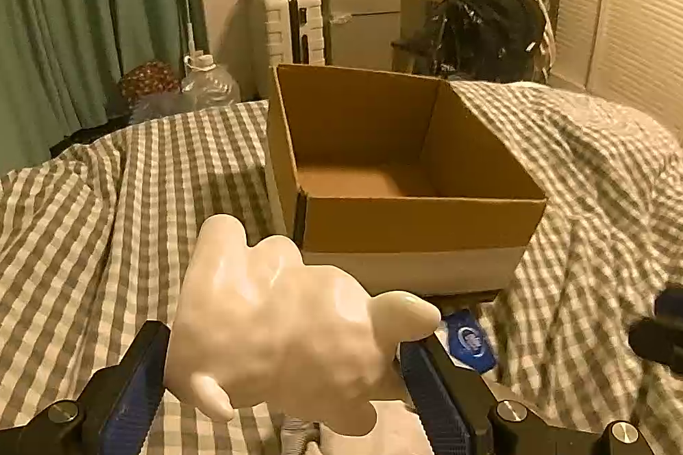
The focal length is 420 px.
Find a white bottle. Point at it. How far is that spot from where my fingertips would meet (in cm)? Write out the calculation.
Where the fingertips would meet: pixel (287, 332), depth ~ 13.1 cm
White bottle: pixel (207, 87), depth ~ 156.6 cm
Forward = object depth - fingertip depth = 156.6 - 13.1 = 143.5 cm
Right of the fingertips ~ -31.3 cm
Down from the fingertips ~ -55.9 cm
Straight-line distance = sqrt(forward**2 + right**2 + down**2) = sqrt(143.5**2 + (-31.3)**2 + (-55.9)**2) = 157.2 cm
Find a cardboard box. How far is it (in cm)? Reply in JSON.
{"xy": [390, 183], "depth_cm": 44.8}
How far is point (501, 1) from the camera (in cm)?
119.3
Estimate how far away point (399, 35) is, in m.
2.015
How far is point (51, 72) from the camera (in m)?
1.797
